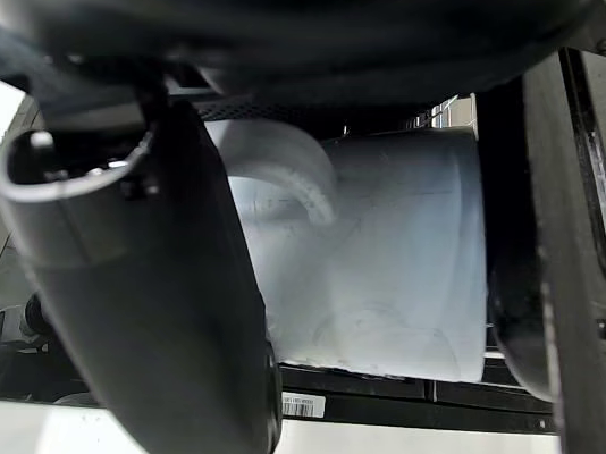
The surface at (192, 223) appears at a camera distance of 5.3 centimetres.
The segment joining the surface at (588, 171) and the surface at (112, 131) has a length of 8.2 centimetres.
The surface at (573, 165) sits 6.4 centimetres from the camera.
From the lens, the surface at (119, 354) is about 5.6 centimetres away.
From the surface at (573, 165) to the surface at (430, 83) it is 3.3 centimetres.
